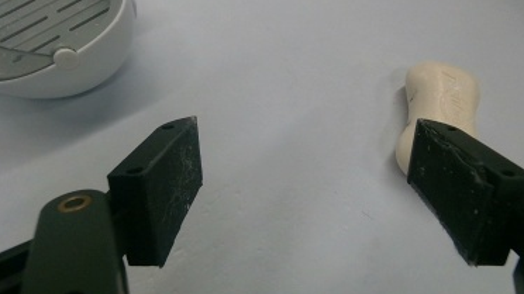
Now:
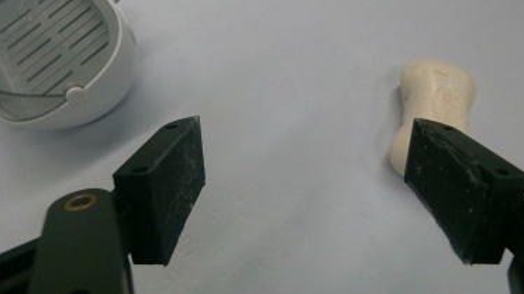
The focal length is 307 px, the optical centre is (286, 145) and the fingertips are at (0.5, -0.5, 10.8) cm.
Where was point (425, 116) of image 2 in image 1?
[431, 116]
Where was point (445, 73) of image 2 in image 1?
[453, 76]
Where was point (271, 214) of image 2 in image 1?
[269, 210]
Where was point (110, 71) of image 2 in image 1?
[107, 37]
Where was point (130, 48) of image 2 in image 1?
[130, 18]
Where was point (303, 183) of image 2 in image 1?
[305, 179]
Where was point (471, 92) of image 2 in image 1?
[477, 95]
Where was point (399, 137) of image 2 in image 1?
[404, 136]
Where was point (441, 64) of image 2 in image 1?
[448, 66]
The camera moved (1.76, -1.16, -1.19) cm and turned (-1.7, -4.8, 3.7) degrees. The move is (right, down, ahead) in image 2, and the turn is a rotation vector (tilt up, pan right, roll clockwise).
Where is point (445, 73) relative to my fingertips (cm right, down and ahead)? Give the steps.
Same point in image 1: (453, 76)
Lens distortion: small
Without the rotation = (453, 76) rotated by (1.7, 4.8, -3.7) degrees = (484, 50)
Parallax in x = 484 − 445 = 39 px
Pixels from centre = 484 − 286 = 198 px
Depth = (focal length × move right − pixels from centre × move ahead) / parallax = (307 × 1.76 − 198 × (-1.19)) / 39 = (540.32 − (-235.62)) / 39 = 775.94 / 39 = 19.9 cm
Right of the camera = (x − centre x) × depth / focal length = (445 − 286) × 19.9 / 307 = 10.3 cm
Down from the camera = (y − centre y) × depth / focal length = (73 − 145) × 19.9 / 307 = -4.7 cm
From the fingertips = (right, down, depth) − fingertips = (10.3, -4.7, 19.9) − (0.5, -0.5, 10.8) = (9.8, -4.2, 9.1) cm
Would the fingertips close on that exact spot? no
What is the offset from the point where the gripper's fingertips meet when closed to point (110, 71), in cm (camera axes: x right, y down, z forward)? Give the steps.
Same point in image 1: (107, 37)
Lens distortion: small
Without the rotation = (107, 37) rotated by (1.7, 4.8, -3.7) degrees = (132, 42)
Parallax in y = 42 − 71 = -29 px
Pixels from centre = 42 − 145 = -103 px
Depth = (focal length × move down − pixels from centre × move ahead) / parallax = (307 × (-1.16) − (-103) × (-1.19)) / (-29) = (-356.12 − 122.57) / (-29) = -478.69 / (-29) = 16.5 cm
Right of the camera = (x − centre x) × depth / focal length = (110 − 286) × 16.5 / 307 = -9.5 cm
Down from the camera = (y − centre y) × depth / focal length = (71 − 145) × 16.5 / 307 = -4.0 cm
From the fingertips = (right, down, depth) − fingertips = (-9.5, -4.0, 16.5) − (0.5, -0.5, 10.8) = (-10.0, -3.5, 5.7) cm
Would the fingertips close on that exact spot? no
